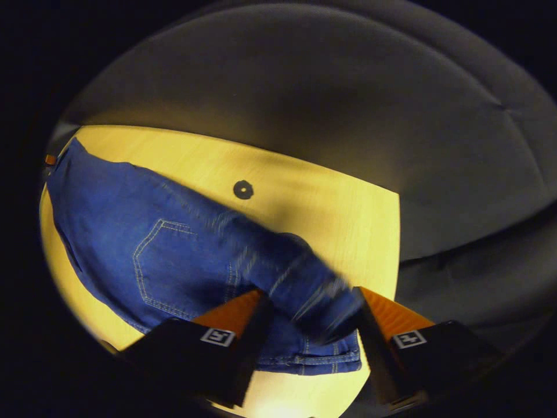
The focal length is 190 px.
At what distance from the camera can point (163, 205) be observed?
0.23m

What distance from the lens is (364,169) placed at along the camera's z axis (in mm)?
263

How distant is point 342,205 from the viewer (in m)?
0.28

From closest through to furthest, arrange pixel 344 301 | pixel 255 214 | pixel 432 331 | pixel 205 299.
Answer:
pixel 432 331 < pixel 344 301 < pixel 205 299 < pixel 255 214

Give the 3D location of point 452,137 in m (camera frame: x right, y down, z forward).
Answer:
(0.182, -0.093, 0.119)

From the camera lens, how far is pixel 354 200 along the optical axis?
11.20 inches

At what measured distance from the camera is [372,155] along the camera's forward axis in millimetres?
219

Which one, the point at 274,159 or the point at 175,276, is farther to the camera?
the point at 274,159

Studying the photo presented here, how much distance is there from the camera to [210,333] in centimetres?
7.1

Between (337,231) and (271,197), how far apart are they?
0.372 ft

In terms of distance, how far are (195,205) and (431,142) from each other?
31.1 centimetres

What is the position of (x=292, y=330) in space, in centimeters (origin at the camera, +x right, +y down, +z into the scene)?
(0.6, 12.3, 13.3)

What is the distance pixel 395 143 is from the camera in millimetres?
173

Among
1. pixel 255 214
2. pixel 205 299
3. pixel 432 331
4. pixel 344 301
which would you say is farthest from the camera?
pixel 255 214

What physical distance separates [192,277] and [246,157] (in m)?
0.22

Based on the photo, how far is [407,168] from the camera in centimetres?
20.8

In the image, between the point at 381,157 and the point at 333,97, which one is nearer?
the point at 333,97

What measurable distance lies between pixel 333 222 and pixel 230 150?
8.52 inches

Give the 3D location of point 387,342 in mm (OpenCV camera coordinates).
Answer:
(49, 76, 56)

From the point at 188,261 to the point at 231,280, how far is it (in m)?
0.06

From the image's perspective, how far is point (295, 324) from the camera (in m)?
0.13

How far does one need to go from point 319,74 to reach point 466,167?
22.9cm

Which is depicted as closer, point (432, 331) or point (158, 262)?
point (432, 331)
